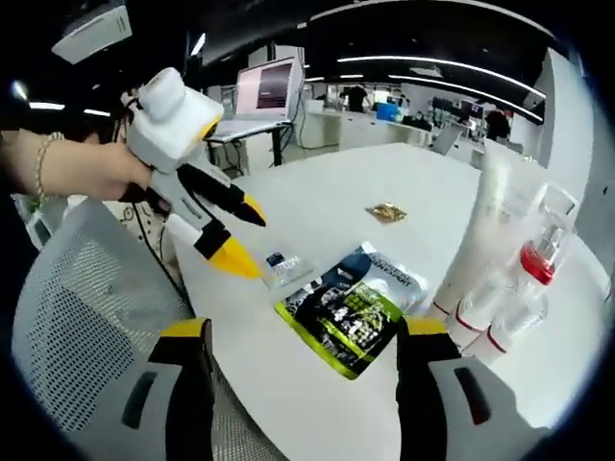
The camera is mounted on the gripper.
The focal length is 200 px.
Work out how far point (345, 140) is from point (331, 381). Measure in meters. about 3.110 m
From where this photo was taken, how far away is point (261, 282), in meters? about 0.243 m
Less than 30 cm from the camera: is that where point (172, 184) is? yes
